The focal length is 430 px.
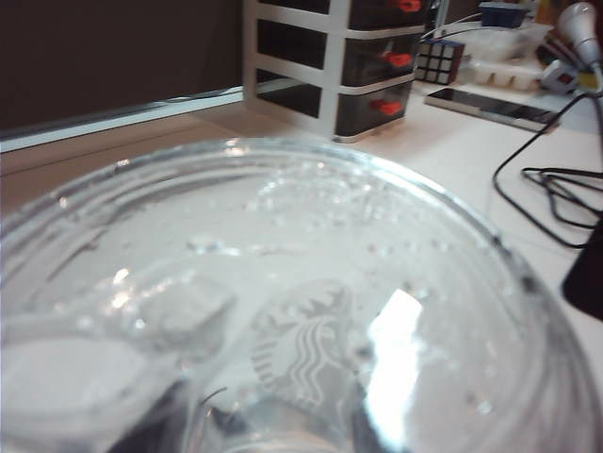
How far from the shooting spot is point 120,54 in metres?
0.40

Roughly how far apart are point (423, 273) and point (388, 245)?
3.3 centimetres

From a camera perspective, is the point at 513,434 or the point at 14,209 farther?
the point at 14,209

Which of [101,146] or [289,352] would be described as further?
[101,146]

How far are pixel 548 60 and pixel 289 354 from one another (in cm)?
82.4

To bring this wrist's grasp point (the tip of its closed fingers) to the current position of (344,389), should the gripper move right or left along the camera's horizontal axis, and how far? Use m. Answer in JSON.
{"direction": "right", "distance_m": 0.025}

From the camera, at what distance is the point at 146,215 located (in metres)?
0.30

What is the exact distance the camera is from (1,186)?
317 mm

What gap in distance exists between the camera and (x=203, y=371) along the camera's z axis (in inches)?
7.52

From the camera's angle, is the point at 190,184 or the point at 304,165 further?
the point at 304,165

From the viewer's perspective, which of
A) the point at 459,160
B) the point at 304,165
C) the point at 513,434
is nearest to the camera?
the point at 513,434

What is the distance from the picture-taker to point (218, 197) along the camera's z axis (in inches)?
12.96

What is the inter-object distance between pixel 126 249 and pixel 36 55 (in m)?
0.21

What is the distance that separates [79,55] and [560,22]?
2.745 feet

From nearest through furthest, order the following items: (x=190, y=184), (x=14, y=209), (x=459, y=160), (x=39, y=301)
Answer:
(x=39, y=301)
(x=14, y=209)
(x=190, y=184)
(x=459, y=160)

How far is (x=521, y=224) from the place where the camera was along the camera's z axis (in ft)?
1.09

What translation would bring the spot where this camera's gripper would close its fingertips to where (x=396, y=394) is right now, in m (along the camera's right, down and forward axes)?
(0.048, 0.036, 0.095)

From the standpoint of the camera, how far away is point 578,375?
0.21 m

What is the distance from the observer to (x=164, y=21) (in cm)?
41.7

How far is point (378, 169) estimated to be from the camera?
39.7 cm

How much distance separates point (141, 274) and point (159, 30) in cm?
28.3

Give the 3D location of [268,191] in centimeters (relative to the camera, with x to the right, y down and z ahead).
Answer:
(-3.3, -3.0, 34.5)

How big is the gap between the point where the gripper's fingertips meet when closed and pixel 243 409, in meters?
0.09

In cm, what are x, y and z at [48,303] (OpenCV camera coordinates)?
(-13.4, 3.9, 22.0)

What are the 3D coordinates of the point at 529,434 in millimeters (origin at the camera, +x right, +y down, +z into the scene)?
(91, 86, 178)

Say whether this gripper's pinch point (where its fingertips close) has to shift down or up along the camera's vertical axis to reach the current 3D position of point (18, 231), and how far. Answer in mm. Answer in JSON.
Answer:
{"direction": "up", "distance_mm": 35}

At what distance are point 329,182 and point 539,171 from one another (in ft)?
0.70
